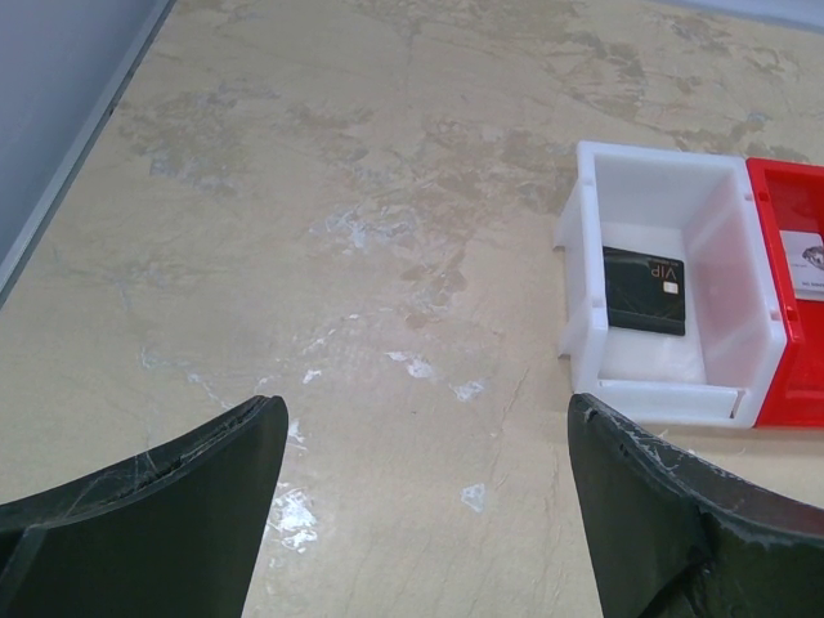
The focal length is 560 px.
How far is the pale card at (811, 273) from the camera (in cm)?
45.6
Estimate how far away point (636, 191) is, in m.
0.40
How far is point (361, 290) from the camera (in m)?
0.40
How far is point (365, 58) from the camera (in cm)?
50.1
